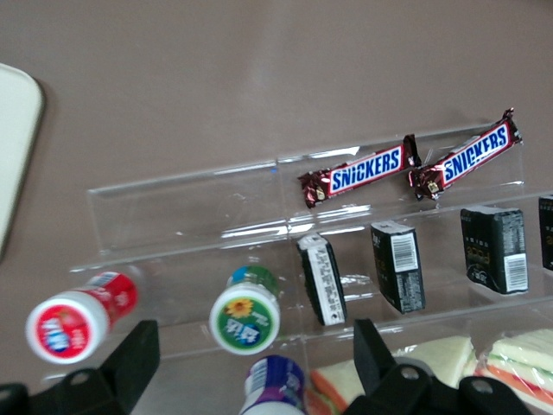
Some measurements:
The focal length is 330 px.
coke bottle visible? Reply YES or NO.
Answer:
NO
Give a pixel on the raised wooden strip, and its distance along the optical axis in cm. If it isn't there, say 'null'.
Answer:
null
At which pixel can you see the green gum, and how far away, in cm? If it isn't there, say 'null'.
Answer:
x=246, y=316, 26.4 centimeters
